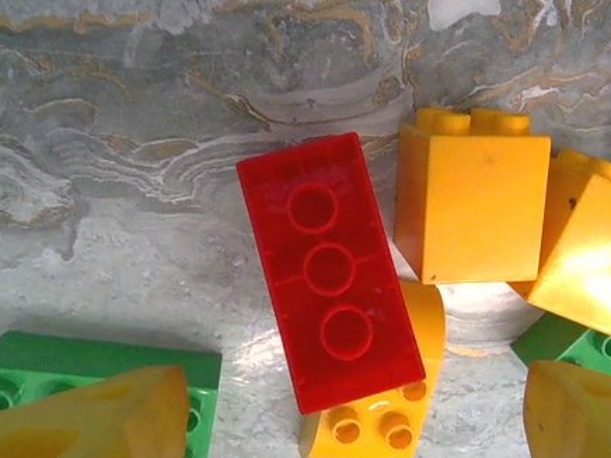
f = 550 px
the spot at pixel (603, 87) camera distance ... 6.3 inches
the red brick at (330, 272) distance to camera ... 5.5 inches
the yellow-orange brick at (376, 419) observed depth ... 6.5 inches
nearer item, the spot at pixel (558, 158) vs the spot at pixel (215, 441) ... the spot at pixel (558, 158)
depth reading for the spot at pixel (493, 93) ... 6.2 inches
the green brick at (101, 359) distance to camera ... 6.5 inches
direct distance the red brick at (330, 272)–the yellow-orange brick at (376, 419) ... 2.1 inches
